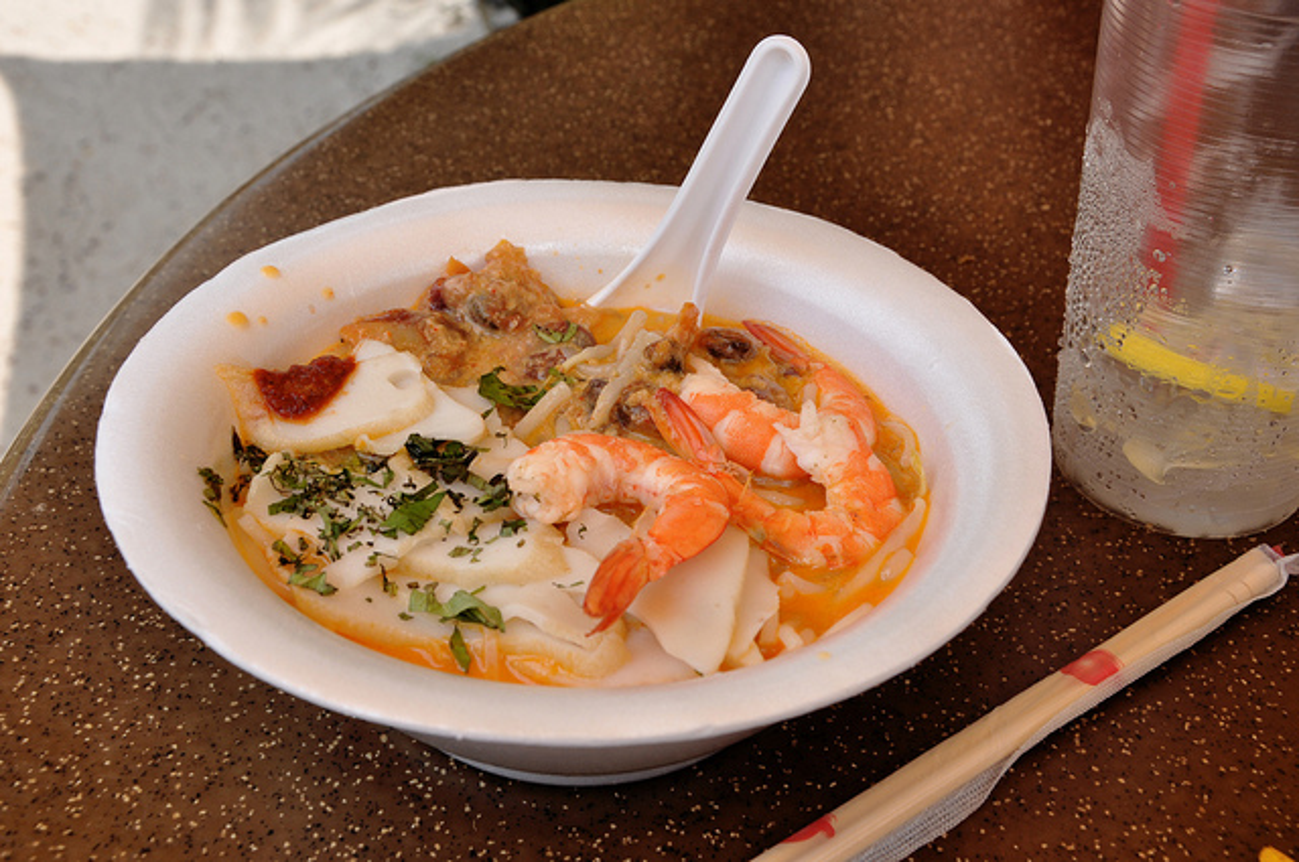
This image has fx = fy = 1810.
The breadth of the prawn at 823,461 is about 3.3 cm.
